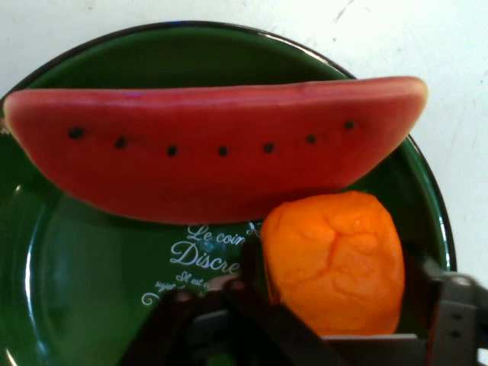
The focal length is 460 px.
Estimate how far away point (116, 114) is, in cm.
15.7
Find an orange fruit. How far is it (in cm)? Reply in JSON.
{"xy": [332, 248], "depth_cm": 17.5}
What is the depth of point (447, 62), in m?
0.263
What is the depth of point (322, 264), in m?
0.174
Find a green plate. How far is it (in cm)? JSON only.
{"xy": [85, 272], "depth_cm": 21.9}
